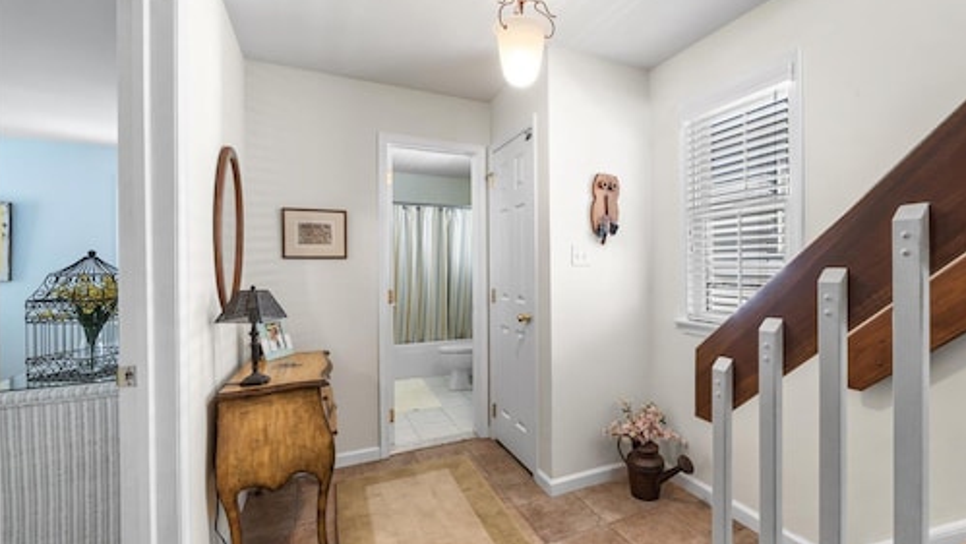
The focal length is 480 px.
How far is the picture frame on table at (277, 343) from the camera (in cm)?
245.6
